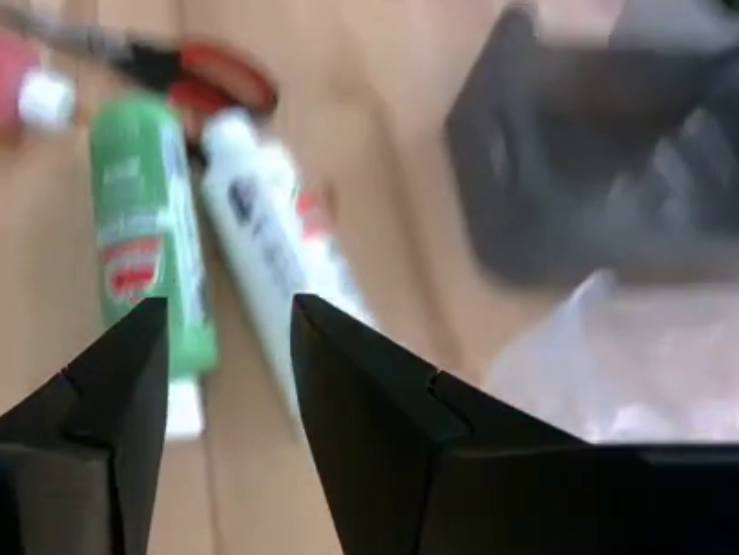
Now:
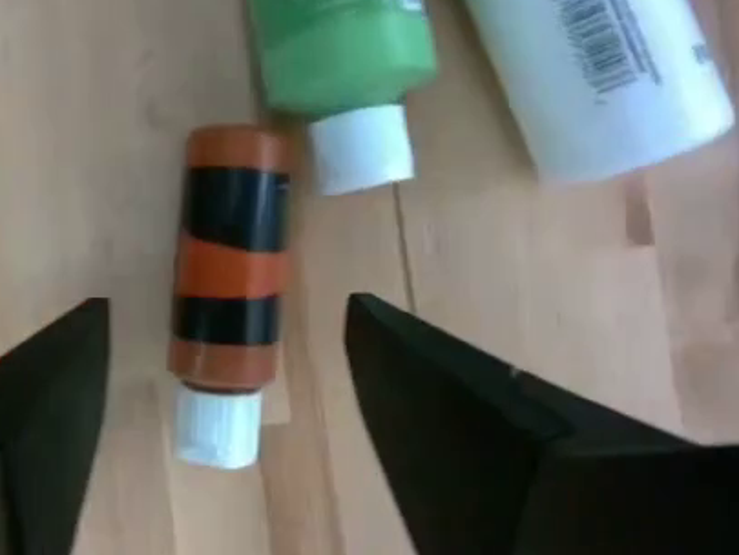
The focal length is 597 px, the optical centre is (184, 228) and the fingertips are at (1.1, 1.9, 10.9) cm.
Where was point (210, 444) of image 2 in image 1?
out of view
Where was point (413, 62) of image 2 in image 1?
[195, 353]
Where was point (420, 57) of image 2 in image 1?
[200, 350]
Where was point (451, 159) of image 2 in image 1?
[245, 421]
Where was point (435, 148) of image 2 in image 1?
[234, 413]
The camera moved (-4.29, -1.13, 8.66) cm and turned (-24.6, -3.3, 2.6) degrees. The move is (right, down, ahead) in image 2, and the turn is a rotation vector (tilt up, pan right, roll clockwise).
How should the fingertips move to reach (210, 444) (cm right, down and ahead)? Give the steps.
Same point in image 1: out of view, so can't triangulate
Depth by eye: about 17.8 cm
Right of the camera = (x - centre x) * depth / focal length = (210 - 184) * 17.8 / 597 = 0.8 cm
Down from the camera = (y - centre y) * depth / focal length = (444 - 228) * 17.8 / 597 = 6.4 cm
Offset = (right, down, depth) - fingertips = (0.8, 6.4, 17.8) - (1.1, 1.9, 10.9) = (-0.3, 4.5, 6.9) cm
Between the fingers? no
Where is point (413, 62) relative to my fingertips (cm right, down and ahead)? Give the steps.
Same point in image 1: (195, 353)
Lens distortion: small
Corrected for the turn = (195, 353) rotated by (24.6, 3.3, -2.6) degrees = (230, 91)
Parallax in x = 230 - 413 = -183 px
Pixels from centre = 230 - 184 = 46 px
Depth = (focal length * move right - pixels from centre * move ahead) / parallax = (597 * (-4.29) - 46 * 8.66) / (-183) = (-2561.13 - 398.36) / (-183) = -2959.49 / (-183) = 16.2 cm
Right of the camera = (x - centre x) * depth / focal length = (413 - 184) * 16.2 / 597 = 6.2 cm
Down from the camera = (y - centre y) * depth / focal length = (62 - 228) * 16.2 / 597 = -4.5 cm
Offset = (right, down, depth) - fingertips = (6.2, -4.5, 16.2) - (1.1, 1.9, 10.9) = (5.1, -6.4, 5.3) cm
Between the fingers? no
